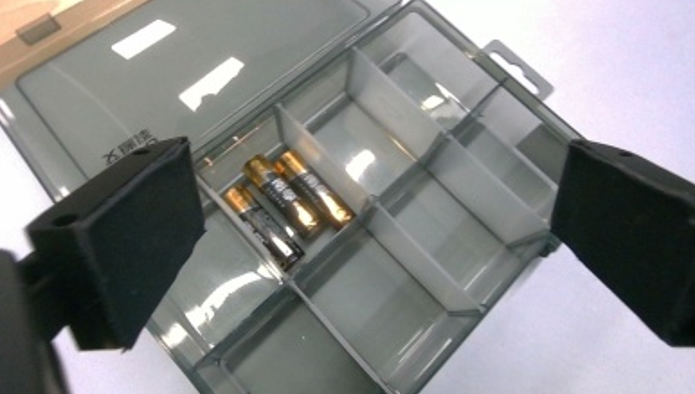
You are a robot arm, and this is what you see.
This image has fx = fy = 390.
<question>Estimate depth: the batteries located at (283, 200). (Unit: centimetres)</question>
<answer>19.2</answer>
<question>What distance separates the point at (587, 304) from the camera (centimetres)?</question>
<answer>20.1</answer>
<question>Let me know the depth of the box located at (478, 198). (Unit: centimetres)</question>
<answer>19.6</answer>
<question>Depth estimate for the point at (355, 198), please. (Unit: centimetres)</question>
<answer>17.9</answer>
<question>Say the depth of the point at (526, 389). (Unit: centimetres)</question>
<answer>18.6</answer>
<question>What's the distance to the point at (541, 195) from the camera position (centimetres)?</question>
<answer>21.8</answer>
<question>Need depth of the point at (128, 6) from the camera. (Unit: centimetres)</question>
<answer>23.3</answer>
